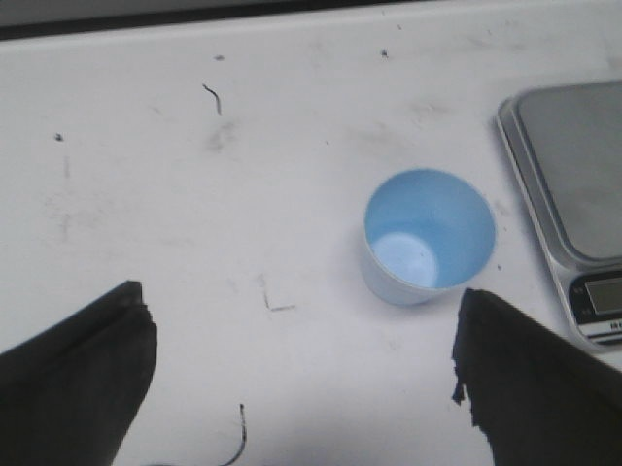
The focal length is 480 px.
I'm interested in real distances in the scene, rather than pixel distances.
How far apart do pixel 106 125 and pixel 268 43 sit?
6.16 inches

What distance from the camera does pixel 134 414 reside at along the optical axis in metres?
0.099

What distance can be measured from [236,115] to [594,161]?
0.270m

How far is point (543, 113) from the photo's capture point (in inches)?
13.96

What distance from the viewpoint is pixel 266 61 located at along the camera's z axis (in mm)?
419

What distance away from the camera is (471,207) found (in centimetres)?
28.9

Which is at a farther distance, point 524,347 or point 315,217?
point 315,217

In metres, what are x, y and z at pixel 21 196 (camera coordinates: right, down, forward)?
(-0.215, -0.011, 0.357)

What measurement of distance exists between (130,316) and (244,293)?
236mm

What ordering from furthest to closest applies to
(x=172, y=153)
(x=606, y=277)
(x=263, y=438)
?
(x=172, y=153) > (x=606, y=277) > (x=263, y=438)

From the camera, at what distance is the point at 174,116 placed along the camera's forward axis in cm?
39.2

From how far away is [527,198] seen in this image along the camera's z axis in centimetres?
34.7

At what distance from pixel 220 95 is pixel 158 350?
210mm

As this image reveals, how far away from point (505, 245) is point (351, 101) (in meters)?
0.168

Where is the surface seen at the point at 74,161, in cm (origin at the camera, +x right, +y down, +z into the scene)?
(-18.3, -3.8, 37.1)

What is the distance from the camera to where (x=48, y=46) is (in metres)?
0.420

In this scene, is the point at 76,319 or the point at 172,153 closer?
the point at 76,319

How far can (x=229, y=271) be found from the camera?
1.107ft

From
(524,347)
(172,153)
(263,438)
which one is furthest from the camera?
(172,153)

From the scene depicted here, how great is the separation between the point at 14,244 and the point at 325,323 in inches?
8.93

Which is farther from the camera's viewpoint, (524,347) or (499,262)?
(499,262)

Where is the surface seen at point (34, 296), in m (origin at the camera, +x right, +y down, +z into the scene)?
(-0.187, 0.058, 0.325)

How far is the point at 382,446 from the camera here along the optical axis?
294 mm
